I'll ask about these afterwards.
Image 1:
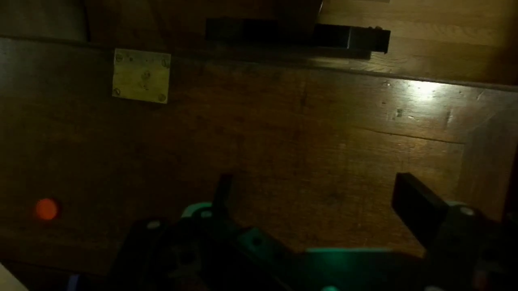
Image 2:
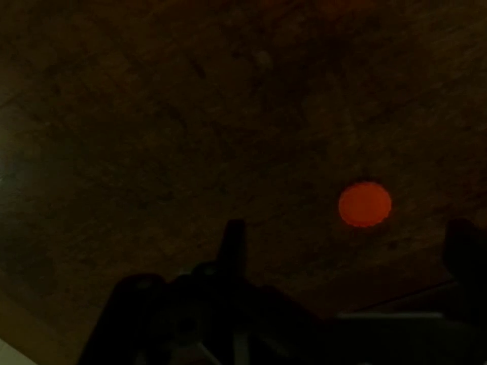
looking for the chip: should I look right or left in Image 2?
right

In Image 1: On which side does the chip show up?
left

